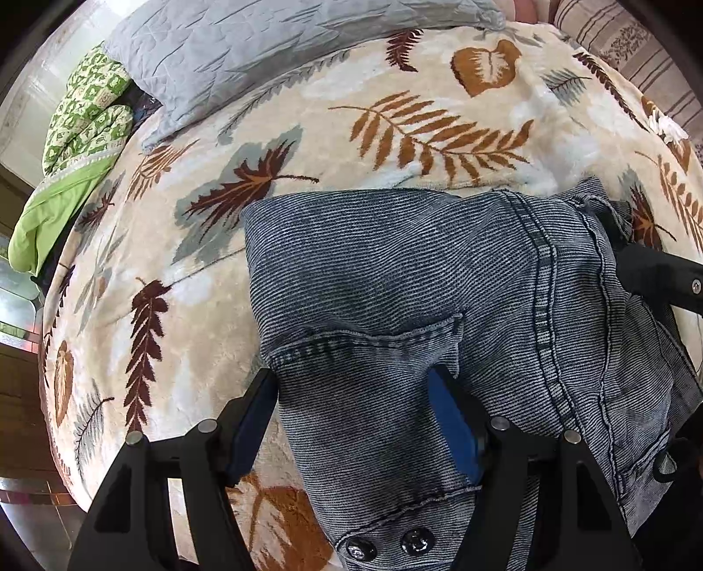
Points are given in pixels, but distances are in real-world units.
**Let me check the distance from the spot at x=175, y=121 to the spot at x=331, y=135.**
27.8 cm

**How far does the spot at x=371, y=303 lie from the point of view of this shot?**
10.3 cm

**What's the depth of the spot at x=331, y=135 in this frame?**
20.4 cm

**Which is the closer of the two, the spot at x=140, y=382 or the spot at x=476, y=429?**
the spot at x=476, y=429

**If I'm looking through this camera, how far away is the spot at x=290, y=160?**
20.4 cm

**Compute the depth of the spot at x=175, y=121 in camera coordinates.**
27.0 cm

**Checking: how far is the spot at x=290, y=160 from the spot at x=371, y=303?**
16.8 cm

